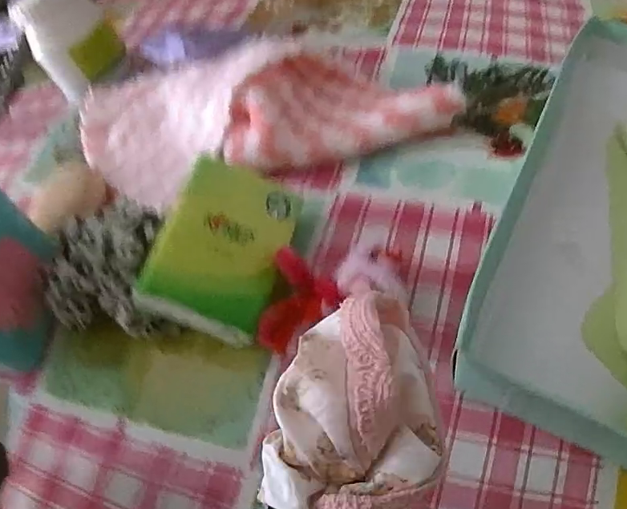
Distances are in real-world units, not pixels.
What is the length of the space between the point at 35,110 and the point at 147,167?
0.20m

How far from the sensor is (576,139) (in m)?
0.21

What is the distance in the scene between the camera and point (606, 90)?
0.23 m

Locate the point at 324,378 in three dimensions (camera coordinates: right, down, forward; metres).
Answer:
(0.002, 0.027, 0.103)

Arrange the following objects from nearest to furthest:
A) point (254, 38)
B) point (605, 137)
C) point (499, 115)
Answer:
point (605, 137) → point (499, 115) → point (254, 38)

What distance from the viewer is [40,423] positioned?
0.636 feet

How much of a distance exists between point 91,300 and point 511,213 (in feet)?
0.56

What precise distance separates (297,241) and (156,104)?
133 mm

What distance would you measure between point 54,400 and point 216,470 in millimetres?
94

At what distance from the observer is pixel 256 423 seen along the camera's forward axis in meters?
0.17

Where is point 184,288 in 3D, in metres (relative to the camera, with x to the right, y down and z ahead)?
(-0.044, 0.011, 0.166)

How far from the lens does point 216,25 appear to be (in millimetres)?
352

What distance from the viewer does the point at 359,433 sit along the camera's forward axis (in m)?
0.10

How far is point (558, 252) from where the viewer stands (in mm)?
177

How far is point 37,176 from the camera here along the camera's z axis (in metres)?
0.30

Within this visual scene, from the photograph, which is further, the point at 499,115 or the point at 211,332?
the point at 499,115

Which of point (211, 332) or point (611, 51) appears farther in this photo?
point (611, 51)

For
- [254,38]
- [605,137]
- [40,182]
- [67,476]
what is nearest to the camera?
[67,476]

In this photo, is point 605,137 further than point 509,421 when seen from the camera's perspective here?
Yes

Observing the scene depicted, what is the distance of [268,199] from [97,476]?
13.1 centimetres

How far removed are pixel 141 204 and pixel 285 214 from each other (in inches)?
3.62

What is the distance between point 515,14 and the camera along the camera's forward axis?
287 millimetres

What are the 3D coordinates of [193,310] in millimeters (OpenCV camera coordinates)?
(-42, 19, 167)
